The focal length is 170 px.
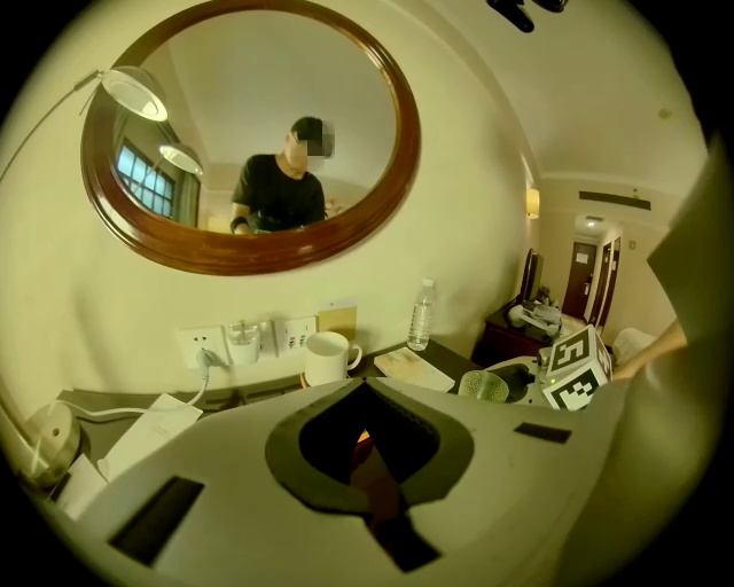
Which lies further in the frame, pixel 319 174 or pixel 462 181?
pixel 462 181

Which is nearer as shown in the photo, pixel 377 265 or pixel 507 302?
pixel 377 265

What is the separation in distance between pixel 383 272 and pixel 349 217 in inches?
6.75

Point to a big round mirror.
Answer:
(248, 138)

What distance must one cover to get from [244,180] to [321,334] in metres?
0.323

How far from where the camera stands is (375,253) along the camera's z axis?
1.385 feet

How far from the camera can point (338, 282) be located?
386mm

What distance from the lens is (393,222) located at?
43.1cm

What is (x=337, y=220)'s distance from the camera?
12.94 inches

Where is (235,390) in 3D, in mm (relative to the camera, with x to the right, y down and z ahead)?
(-268, 211, 291)

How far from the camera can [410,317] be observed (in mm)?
546

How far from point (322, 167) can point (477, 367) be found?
62.7 centimetres

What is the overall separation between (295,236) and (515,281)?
2027 mm

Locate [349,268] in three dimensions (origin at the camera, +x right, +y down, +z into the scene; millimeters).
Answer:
(-28, -52, 393)

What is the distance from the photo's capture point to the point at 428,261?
53.7 centimetres

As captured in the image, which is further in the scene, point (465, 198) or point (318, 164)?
point (465, 198)

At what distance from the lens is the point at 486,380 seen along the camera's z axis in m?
0.236

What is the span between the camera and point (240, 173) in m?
0.228
